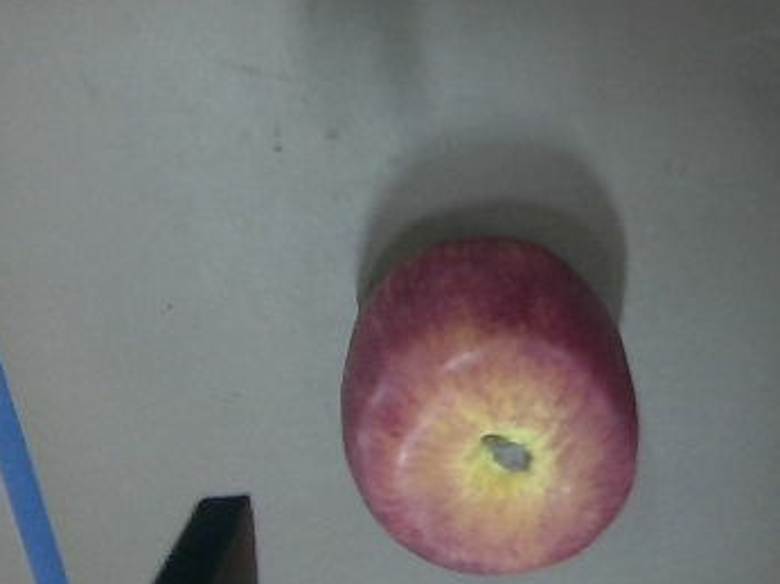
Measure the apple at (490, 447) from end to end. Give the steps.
Real span ≈ 7.9 cm
Edge pixels: (490, 237), (490, 573)
Span in pixels = 573 − 237 = 336 px
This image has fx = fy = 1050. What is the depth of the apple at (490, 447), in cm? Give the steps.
Distance = focal length × real span / span in pixels = 1050 × 7.9 / 336 = 24.7 cm
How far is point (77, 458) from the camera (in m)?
0.30
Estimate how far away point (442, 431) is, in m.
0.23
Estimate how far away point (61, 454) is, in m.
0.30
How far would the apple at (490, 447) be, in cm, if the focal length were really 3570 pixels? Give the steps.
Distance = focal length × real span / span in pixels = 3570 × 7.9 / 336 = 83.9 cm
